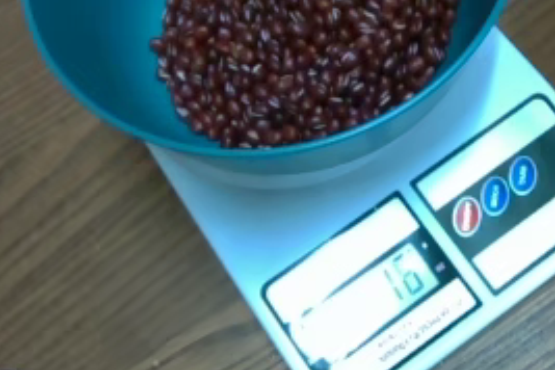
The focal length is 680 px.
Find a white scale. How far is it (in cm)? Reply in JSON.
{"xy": [387, 252], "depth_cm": 26.5}
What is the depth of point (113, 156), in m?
0.311
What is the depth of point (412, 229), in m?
0.267
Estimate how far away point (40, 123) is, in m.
0.319
